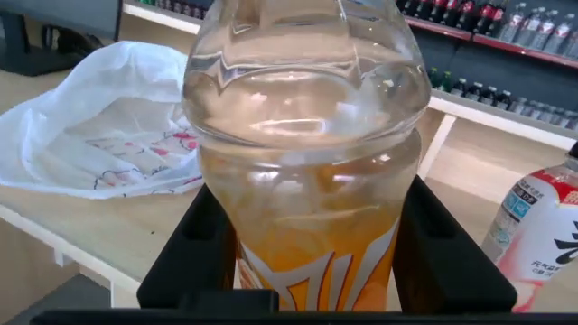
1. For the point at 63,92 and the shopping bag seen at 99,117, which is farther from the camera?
shopping bag seen at 99,117
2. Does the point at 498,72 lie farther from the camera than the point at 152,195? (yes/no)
Yes.
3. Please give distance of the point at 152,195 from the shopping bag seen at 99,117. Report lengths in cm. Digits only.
21.8
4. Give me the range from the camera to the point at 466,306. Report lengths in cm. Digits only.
6.2
